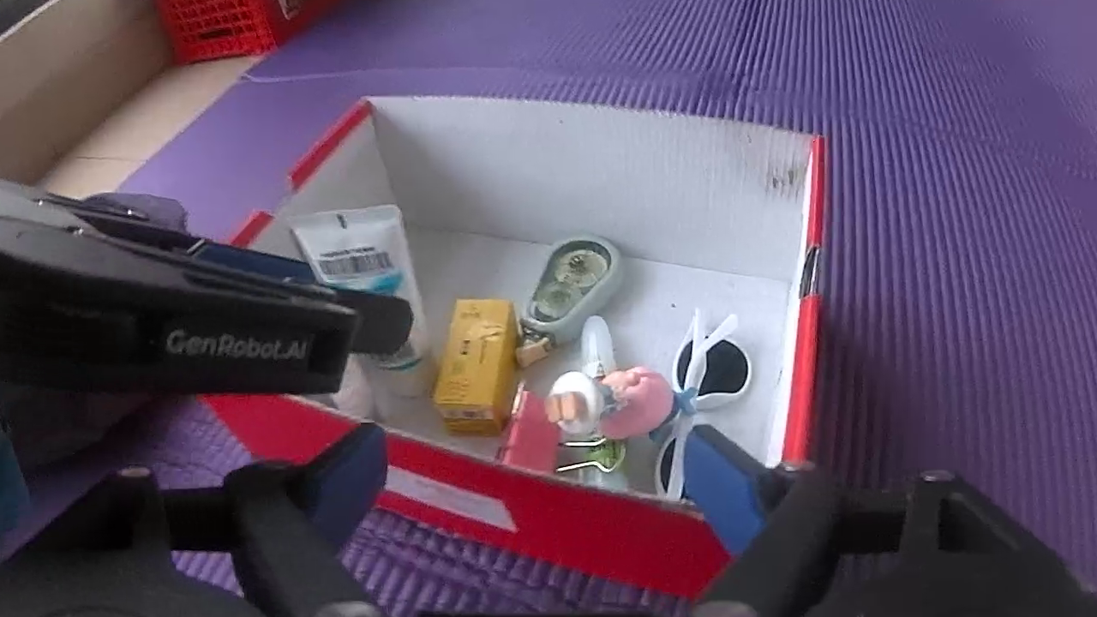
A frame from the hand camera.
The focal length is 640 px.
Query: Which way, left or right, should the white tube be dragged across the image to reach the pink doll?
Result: Right.
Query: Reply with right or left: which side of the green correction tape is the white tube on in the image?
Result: Left.
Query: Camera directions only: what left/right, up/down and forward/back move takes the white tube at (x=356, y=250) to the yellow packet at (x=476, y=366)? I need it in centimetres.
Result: 5.2 cm right, 5.7 cm down, 3.7 cm forward.
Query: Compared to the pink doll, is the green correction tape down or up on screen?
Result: Up.
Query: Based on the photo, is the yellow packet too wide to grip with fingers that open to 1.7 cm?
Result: Yes.
